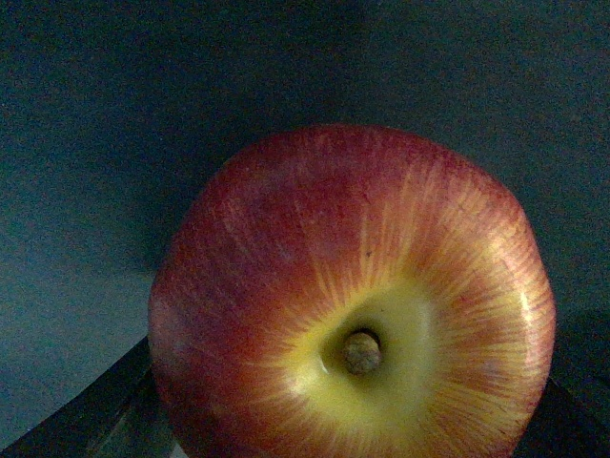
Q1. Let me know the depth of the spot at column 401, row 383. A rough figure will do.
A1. 0.06 m or so.

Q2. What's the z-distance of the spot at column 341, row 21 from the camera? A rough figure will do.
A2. The camera is 0.11 m from the spot at column 341, row 21.

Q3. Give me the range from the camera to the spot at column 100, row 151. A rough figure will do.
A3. I'd say 0.11 m.

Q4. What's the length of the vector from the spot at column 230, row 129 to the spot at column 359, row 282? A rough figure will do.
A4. Looks like 0.07 m.

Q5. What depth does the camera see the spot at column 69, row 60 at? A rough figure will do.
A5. Maybe 0.11 m.

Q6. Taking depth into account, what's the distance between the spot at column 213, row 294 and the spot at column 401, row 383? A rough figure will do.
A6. approx 0.03 m

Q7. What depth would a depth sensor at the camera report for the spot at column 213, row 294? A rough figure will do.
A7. Depth: 0.06 m.

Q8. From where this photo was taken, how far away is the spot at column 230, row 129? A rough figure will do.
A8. Roughly 0.11 m from the viewpoint.

